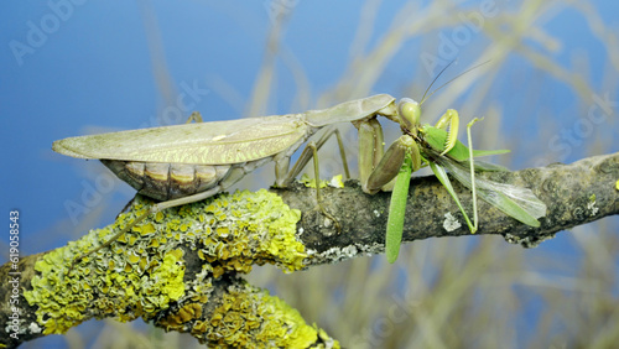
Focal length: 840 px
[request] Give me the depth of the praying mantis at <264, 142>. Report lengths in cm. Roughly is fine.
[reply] Estimated at 15 centimeters.
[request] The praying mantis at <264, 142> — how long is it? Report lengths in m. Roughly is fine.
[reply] It measures roughly 0.07 meters.
